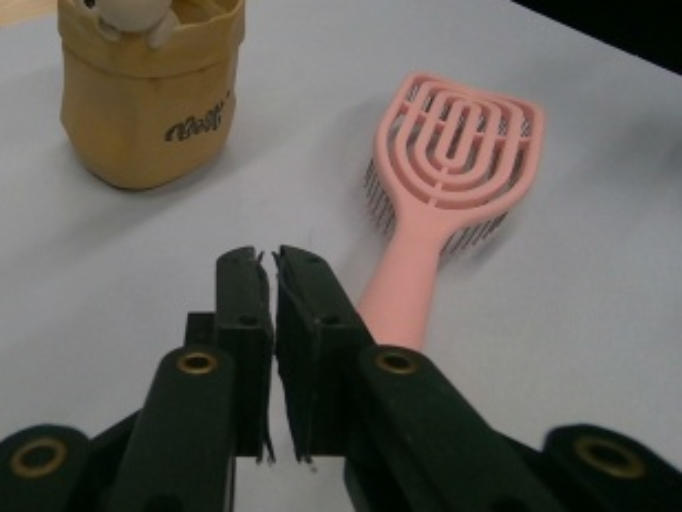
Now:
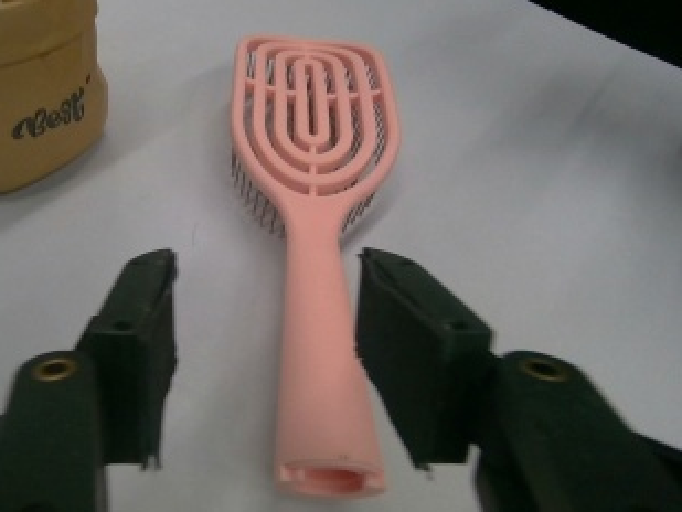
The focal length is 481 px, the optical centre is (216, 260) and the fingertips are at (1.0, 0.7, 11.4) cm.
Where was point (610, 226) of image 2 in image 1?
out of view
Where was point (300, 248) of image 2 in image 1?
[405, 246]
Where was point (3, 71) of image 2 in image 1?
[170, 81]
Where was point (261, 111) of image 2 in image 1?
[407, 130]
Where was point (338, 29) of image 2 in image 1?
[449, 65]
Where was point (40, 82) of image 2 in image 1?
[195, 93]
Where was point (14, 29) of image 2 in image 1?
[188, 46]
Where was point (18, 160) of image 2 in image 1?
[163, 160]
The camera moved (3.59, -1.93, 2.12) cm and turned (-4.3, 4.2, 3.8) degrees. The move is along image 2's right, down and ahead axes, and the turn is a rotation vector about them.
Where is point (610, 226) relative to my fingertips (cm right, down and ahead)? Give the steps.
Same point in image 1: out of view, so can't triangulate
Depth by eye ≈ 24.0 cm
Right of the camera ≈ 19.9 cm
Down from the camera ≈ -1.7 cm
From the fingertips = (right, down, depth) − fingertips = (19.9, -1.7, 24.0) − (1.0, 0.7, 11.4) = (18.9, -2.4, 12.6) cm
If I closed now, would that point be between the fingertips? no
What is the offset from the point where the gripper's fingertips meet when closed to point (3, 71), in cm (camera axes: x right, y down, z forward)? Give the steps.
Same point in image 1: (170, 81)
Lens distortion: small
With the camera's turn undone = (170, 81) rotated by (4.3, -4.2, -3.8) degrees = (119, 41)
Parallax in x = 119 − 3 = 116 px
Pixels from centre = 119 − 216 = -97 px
Depth = (focal length × move right − pixels from centre × move ahead) / parallax = (481 × 3.59 − (-97) × 2.12) / 116 = (1726.79 − (-205.64)) / 116 = 1932.43 / 116 = 16.7 cm
Right of the camera = (x − centre x) × depth / focal length = (3 − 216) × 16.7 / 481 = -7.4 cm
Down from the camera = (y − centre y) × depth / focal length = (71 − 260) × 16.7 / 481 = -6.6 cm
From the fingertips = (right, down, depth) − fingertips = (-7.4, -6.6, 16.7) − (1.0, 0.7, 11.4) = (-8.4, -7.3, 5.3) cm
If I closed now, would that point be between the fingertips? no
